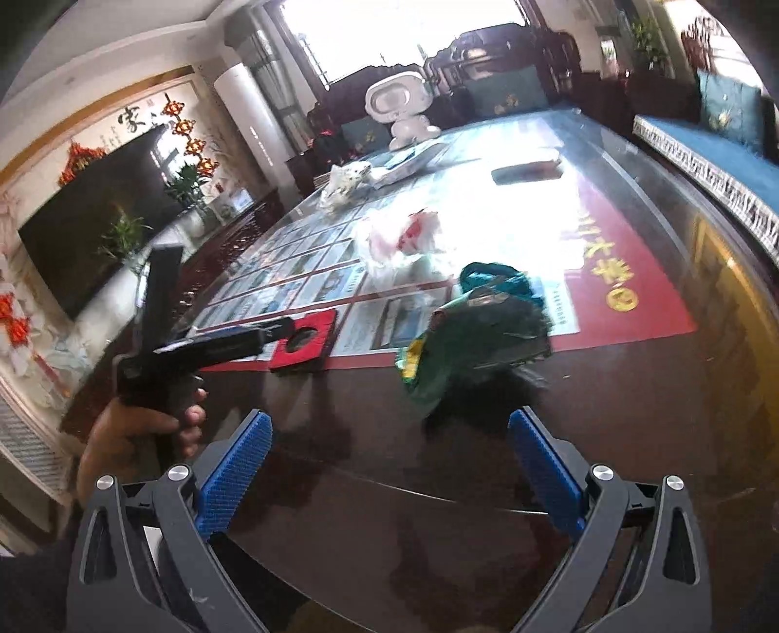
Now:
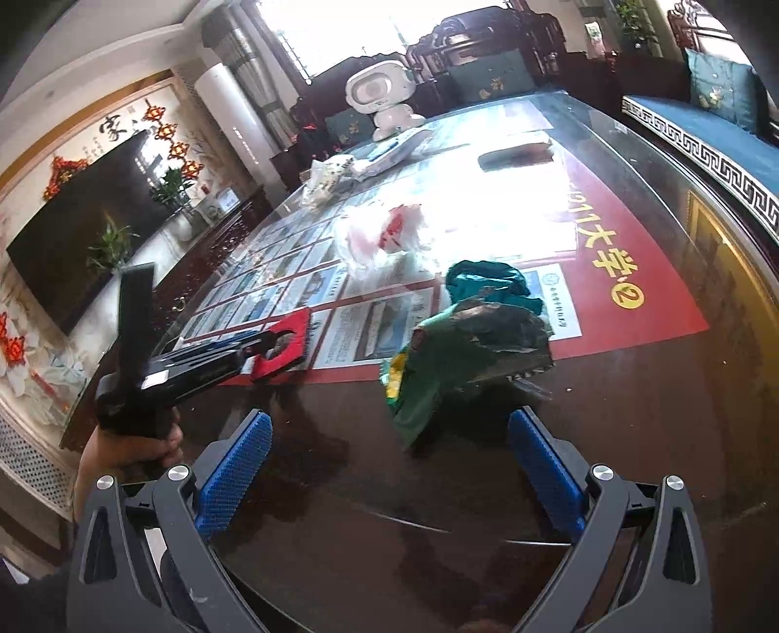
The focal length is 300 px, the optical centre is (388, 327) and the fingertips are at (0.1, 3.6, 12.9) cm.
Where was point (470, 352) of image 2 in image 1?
[478, 341]
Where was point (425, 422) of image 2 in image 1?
[438, 400]
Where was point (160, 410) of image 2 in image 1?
[176, 388]
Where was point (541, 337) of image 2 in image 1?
[543, 328]
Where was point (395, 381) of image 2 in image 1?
[412, 364]
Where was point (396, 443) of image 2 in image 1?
[409, 419]
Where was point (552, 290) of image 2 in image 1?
[554, 293]
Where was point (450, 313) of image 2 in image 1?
[465, 298]
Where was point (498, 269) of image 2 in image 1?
[506, 271]
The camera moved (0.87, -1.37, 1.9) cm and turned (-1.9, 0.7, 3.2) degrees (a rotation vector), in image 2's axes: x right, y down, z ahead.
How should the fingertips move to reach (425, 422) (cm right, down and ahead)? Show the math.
In image 1: (438, 400)
Lens distortion: small
Corrected for the turn = (438, 400) rotated by (1.9, -0.7, -3.2) degrees = (438, 387)
Disparity in y = 387 - 422 = -35 px
Pixels from centre = 387 - 327 = 60 px
Depth = (focal length × move down - pixels from centre × move ahead) / disparity = (300 × (-1.37) - 60 × 1.9) / (-35) = (-411 - 114) / (-35) = -525 / (-35) = 15.0 cm
Right of the camera ≈ 1.9 cm
Down from the camera ≈ 5.0 cm
Offset = (right, down, depth) - fingertips = (1.9, 5.0, 15.0) - (0.1, 3.6, 12.9) = (1.8, 1.4, 2.1) cm
Between the fingers? no
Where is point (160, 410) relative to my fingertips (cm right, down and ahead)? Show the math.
In image 1: (176, 388)
Lens distortion: too large to triangulate
Depth ≈ 15.2 cm
Right of the camera ≈ -15.2 cm
Down from the camera ≈ 5.6 cm
Offset = (right, down, depth) - fingertips = (-15.2, 5.6, 15.2) - (0.1, 3.6, 12.9) = (-15.3, 2.0, 2.3) cm
Between the fingers? no
